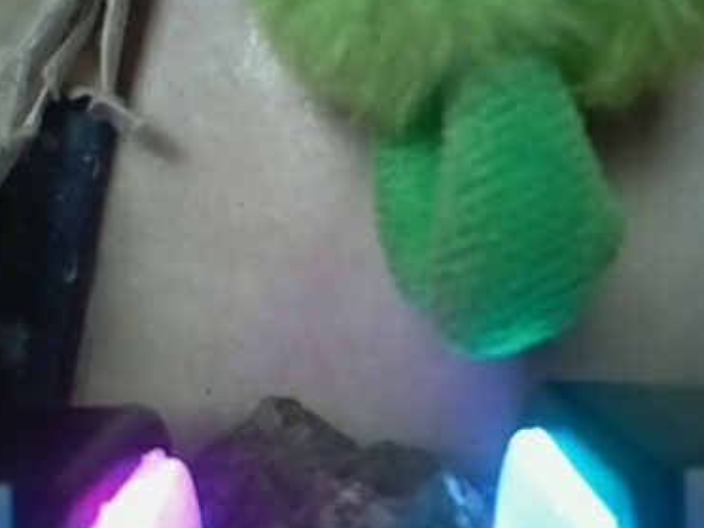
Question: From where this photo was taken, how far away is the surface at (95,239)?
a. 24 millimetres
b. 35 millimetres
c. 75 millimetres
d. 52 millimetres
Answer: c. 75 millimetres

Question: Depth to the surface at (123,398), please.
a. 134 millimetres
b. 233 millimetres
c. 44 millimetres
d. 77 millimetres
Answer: d. 77 millimetres

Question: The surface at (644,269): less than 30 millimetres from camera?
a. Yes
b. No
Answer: b. No

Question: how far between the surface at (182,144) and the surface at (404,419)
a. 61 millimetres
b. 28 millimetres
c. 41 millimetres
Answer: c. 41 millimetres

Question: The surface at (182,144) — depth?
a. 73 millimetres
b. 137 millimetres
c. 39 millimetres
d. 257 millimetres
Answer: a. 73 millimetres

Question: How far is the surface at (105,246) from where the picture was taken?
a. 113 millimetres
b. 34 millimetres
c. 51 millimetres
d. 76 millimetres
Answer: d. 76 millimetres

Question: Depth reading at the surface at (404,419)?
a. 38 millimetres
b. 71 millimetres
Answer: b. 71 millimetres

